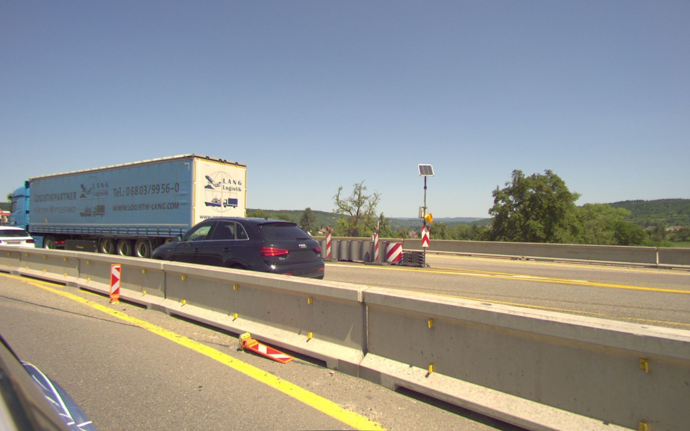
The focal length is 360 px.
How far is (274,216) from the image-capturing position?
688 cm

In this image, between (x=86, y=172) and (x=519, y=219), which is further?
(x=519, y=219)

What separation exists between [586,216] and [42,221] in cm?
5895

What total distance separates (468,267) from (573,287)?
16.0 feet

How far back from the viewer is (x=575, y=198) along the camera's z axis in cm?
4690

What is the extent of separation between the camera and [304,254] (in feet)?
19.5

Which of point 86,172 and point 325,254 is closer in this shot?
point 325,254

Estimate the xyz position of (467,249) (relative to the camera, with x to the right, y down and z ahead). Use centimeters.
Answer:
(690, 184, 1938)

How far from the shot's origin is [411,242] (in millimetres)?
21977

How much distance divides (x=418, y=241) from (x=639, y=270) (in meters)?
10.6

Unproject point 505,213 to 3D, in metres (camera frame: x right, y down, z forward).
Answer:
(23.42, -0.05, 50.58)

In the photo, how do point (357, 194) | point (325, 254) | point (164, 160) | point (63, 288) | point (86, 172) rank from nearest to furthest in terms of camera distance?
point (325, 254) < point (63, 288) < point (164, 160) < point (86, 172) < point (357, 194)

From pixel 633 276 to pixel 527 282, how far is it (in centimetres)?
430

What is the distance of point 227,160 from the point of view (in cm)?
1353

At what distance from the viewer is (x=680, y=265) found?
43.4 ft

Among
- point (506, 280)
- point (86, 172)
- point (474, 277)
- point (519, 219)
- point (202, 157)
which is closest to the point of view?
point (506, 280)

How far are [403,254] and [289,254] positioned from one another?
8.22 meters

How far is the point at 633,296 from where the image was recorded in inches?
285

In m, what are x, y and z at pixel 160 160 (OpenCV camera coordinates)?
(-6.85, -2.00, 13.71)

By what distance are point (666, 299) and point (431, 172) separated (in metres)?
7.38

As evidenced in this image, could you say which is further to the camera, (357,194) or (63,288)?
(357,194)

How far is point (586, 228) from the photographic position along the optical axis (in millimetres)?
49729

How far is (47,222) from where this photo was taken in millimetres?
18344
